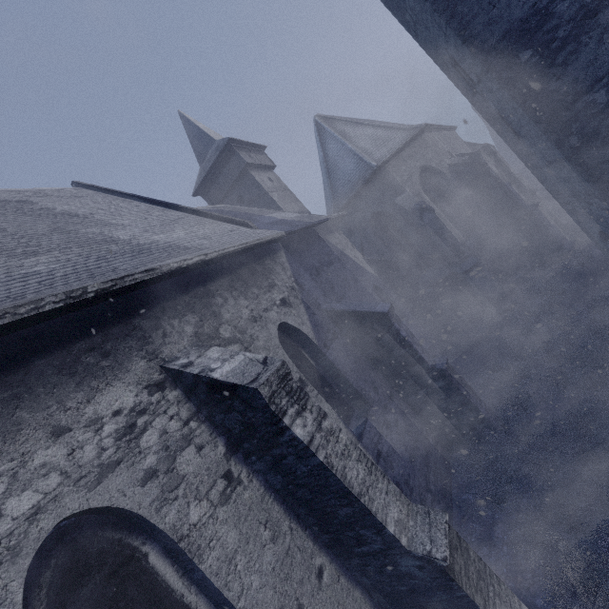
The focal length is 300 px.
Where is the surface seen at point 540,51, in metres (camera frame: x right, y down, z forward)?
(4.32, -4.63, 5.58)

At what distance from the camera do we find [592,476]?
473 cm

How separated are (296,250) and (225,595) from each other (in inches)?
315

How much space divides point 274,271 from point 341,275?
13.0 feet

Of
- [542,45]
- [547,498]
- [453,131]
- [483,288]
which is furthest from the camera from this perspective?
[453,131]

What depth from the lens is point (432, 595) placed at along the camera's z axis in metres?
3.65

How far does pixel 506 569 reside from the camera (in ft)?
16.1

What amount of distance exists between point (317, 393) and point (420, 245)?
9.77 metres

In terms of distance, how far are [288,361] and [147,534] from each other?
10.6 ft

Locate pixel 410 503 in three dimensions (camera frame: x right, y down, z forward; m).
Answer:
(1.41, 2.65, 4.04)

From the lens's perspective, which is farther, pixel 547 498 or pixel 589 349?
pixel 589 349

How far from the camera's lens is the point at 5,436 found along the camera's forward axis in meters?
2.77

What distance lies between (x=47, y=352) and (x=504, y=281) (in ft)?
48.0

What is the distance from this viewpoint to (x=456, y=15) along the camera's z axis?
232 inches

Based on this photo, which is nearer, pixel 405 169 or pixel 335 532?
pixel 335 532

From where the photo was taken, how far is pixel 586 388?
614 cm

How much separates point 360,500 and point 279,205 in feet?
55.4

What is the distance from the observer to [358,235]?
1416 cm

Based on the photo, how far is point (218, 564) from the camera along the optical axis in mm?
3246

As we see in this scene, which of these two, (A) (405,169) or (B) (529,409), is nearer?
(B) (529,409)

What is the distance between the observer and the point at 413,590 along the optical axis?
3758 millimetres

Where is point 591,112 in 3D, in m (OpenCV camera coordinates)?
(5.24, -3.51, 5.57)

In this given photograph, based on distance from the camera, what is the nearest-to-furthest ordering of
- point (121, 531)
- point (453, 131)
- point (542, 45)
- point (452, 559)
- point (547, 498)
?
point (121, 531) → point (452, 559) → point (547, 498) → point (542, 45) → point (453, 131)
